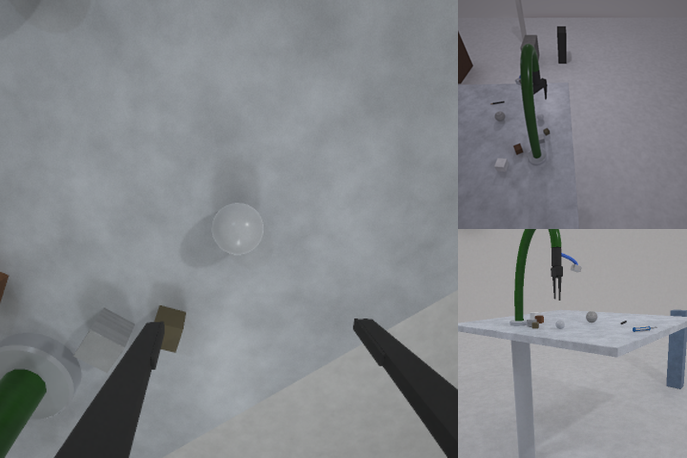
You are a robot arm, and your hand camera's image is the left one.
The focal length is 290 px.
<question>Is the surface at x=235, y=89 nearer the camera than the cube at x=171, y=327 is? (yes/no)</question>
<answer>Yes</answer>
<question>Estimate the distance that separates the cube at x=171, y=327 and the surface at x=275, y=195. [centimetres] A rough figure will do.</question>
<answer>Approximately 14 cm</answer>
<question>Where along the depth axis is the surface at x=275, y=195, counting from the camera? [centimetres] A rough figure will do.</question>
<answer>Approximately 24 cm</answer>
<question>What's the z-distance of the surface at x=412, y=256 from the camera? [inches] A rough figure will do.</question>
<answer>Approximately 10 in</answer>
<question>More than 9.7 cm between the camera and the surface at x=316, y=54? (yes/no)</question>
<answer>Yes</answer>
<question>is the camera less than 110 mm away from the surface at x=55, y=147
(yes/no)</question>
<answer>No</answer>
